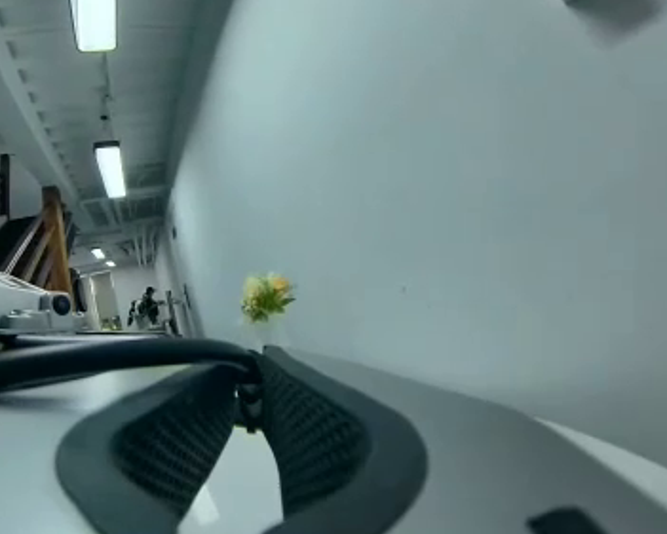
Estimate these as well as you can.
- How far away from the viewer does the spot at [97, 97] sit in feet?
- 5 ft
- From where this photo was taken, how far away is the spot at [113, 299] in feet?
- 12 ft
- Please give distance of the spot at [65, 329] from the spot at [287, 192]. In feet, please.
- 3 ft
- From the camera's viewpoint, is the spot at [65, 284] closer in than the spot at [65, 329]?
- No
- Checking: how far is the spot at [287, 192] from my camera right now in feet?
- 3 ft
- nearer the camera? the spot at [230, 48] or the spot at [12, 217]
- The spot at [230, 48]
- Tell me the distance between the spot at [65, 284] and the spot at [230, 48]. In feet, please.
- 8 ft
